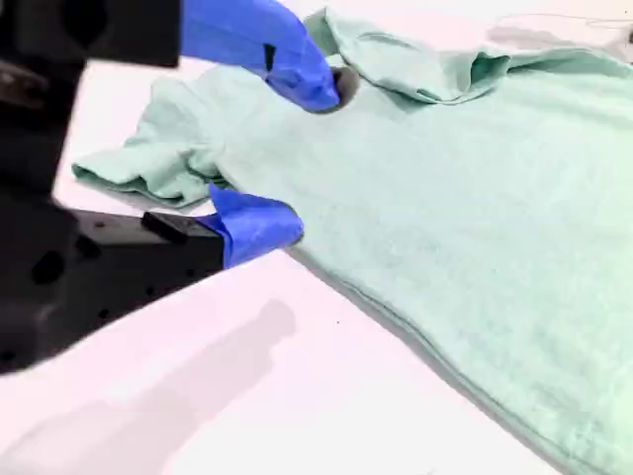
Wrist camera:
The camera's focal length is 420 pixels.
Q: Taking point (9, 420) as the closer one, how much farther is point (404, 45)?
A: 183 millimeters
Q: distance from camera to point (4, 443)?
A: 125 millimeters
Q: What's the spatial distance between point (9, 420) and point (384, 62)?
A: 284 millimeters
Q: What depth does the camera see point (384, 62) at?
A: 297 millimeters
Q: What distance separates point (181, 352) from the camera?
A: 145 millimeters
